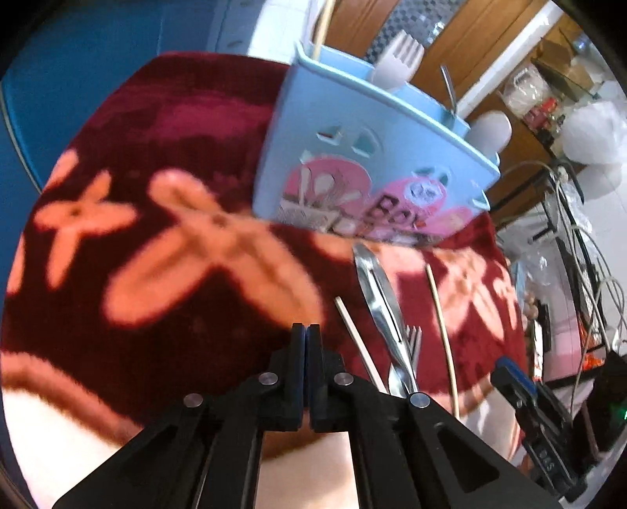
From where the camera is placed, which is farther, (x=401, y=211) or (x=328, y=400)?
(x=401, y=211)

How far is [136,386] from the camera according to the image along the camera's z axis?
3.71 inches

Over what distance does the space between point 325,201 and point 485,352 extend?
0.222 metres

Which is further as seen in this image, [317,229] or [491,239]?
[491,239]

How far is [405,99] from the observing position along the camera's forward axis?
0.435ft

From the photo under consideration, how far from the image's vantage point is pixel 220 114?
0.632ft

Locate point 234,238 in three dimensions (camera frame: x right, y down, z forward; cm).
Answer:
(-4.7, -1.9, 14.8)

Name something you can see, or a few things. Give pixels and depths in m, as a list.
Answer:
- fork [412,341]: 0.159 m

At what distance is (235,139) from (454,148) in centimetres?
17.5

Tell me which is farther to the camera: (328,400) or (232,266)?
(232,266)

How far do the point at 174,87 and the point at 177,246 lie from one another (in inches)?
8.68

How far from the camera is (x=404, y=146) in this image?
0.109 metres

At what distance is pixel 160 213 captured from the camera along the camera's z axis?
0.448 feet

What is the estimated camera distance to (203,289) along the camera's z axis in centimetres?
12.9

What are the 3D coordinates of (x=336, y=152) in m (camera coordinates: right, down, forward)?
(0.014, -0.060, 0.116)

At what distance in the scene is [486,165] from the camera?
112 mm

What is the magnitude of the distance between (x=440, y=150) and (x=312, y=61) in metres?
0.082

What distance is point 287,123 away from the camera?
4.13 inches
